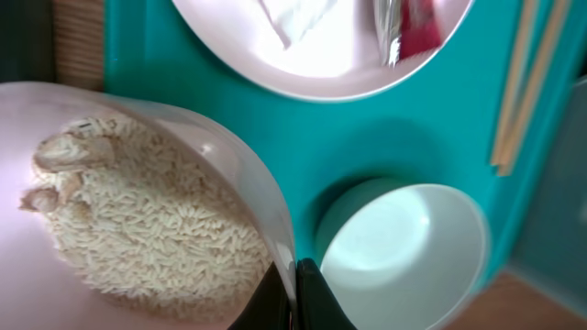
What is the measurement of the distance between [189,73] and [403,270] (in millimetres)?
220

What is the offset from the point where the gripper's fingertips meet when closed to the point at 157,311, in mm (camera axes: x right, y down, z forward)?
(-57, 28, 30)

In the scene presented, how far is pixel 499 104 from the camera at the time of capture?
228 mm

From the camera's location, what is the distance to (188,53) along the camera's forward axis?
0.569 ft

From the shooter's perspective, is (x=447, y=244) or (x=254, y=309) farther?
(x=447, y=244)

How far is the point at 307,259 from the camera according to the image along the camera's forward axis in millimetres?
90

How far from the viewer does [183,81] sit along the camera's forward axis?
0.18 meters

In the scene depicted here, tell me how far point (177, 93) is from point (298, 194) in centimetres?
10.3

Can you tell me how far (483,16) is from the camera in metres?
0.21

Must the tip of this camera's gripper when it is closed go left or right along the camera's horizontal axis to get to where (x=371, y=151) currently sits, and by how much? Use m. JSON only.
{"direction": "right", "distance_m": 0.056}

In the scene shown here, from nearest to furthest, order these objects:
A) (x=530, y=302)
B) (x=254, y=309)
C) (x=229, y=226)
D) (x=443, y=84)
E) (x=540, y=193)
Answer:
(x=254, y=309) < (x=229, y=226) < (x=443, y=84) < (x=540, y=193) < (x=530, y=302)

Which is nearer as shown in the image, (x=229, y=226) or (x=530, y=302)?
(x=229, y=226)

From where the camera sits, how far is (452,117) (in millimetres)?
223

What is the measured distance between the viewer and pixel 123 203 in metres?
0.11

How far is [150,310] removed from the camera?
12.5 centimetres

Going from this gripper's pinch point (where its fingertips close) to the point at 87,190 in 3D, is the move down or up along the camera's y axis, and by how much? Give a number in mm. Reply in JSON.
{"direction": "up", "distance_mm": 24}

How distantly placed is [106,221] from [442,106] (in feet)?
0.72

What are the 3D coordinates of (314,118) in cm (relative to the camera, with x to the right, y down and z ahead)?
(1.3, -3.2, 20.0)

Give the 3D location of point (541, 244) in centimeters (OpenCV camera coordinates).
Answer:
(19.9, 6.3, 23.7)

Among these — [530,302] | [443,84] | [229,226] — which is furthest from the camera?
[530,302]

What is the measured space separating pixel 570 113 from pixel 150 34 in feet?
0.98

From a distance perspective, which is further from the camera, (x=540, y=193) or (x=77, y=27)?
(x=540, y=193)

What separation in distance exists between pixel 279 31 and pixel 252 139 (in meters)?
0.07

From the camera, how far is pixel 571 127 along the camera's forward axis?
223 millimetres

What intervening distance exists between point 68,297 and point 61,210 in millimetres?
33

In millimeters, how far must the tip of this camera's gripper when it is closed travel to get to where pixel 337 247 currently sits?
140

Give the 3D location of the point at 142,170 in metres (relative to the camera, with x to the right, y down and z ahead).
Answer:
(-0.056, 0.002, 0.110)
